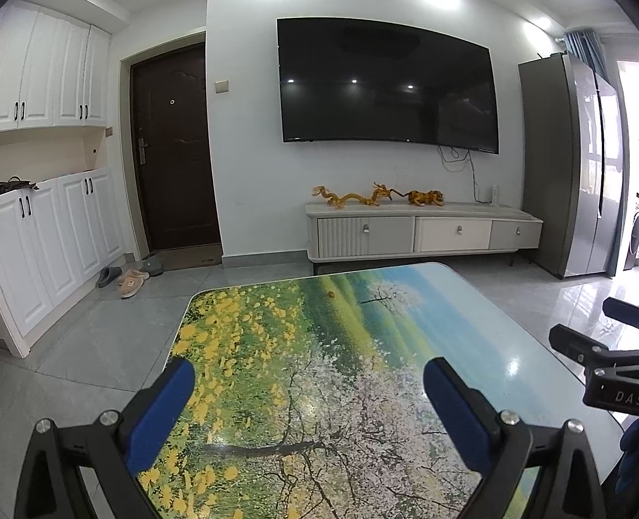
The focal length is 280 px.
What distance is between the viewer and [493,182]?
5.951ft

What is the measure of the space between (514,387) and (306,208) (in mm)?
1481

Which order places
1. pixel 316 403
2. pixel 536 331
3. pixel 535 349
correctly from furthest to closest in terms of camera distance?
1. pixel 536 331
2. pixel 535 349
3. pixel 316 403

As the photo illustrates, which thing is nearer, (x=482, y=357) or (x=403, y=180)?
(x=482, y=357)

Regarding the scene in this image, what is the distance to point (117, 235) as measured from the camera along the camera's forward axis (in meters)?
2.035

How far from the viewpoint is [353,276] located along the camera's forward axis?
596 millimetres

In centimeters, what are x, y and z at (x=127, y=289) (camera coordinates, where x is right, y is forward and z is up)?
(-130.7, 153.7, -17.8)

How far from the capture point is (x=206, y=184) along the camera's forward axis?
2.245m

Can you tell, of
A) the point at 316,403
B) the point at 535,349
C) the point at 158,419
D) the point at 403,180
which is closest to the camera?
the point at 158,419

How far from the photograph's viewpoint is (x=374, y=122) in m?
1.568

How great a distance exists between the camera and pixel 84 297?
4.984 ft

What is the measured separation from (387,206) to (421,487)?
62.42 inches

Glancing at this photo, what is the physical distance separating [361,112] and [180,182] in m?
1.676

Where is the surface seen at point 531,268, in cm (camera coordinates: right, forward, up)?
(168.2, 170.2, -3.4)

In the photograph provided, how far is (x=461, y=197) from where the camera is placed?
184.2cm

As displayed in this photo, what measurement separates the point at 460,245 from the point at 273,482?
5.885ft

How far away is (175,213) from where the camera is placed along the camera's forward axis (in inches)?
91.18

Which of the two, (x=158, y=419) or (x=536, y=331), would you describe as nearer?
(x=158, y=419)

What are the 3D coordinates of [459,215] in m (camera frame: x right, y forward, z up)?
(0.894, 1.585, 0.292)

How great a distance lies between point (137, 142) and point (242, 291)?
2469 millimetres

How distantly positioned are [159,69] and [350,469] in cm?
297.1

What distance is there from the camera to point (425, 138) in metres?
1.630

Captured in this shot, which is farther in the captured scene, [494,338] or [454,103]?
[454,103]
